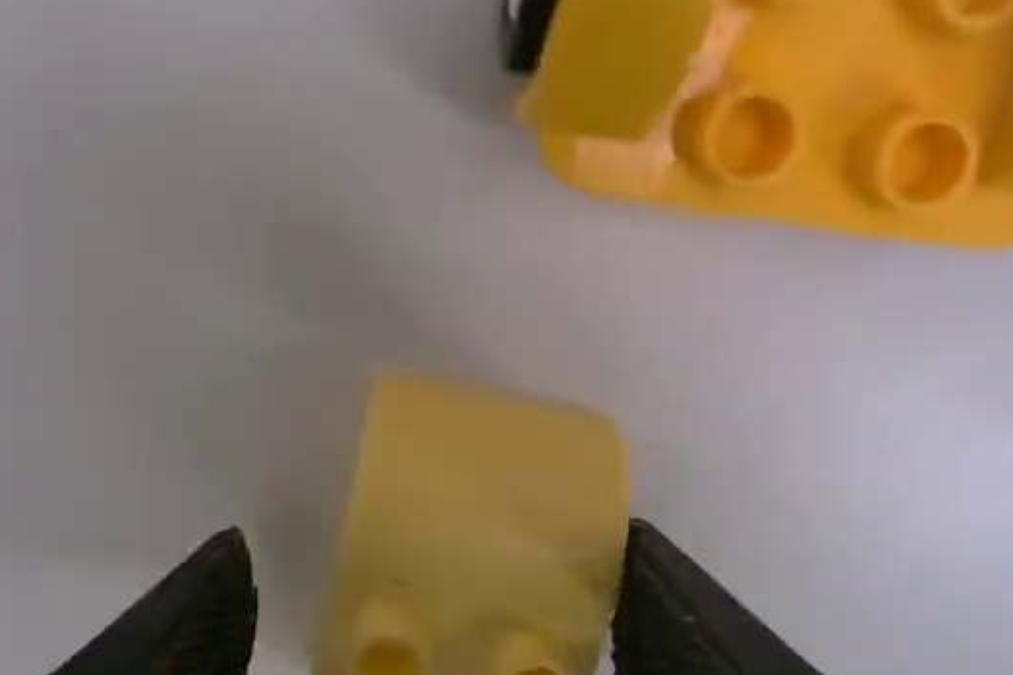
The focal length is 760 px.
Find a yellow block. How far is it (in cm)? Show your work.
Location: (472, 598)
Opposite edges: (342, 557), (610, 616)
Apparent size = √((610 − 342)² + (616 − 557)²) = 274 px
True size ≈ 2.9 cm
Distance from the camera = focal length × true size ÷ apparent size = 760 × 2.9 ÷ 274 = 8.0 cm
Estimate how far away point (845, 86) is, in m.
0.070
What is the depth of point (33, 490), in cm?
10.2
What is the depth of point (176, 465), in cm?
10.2
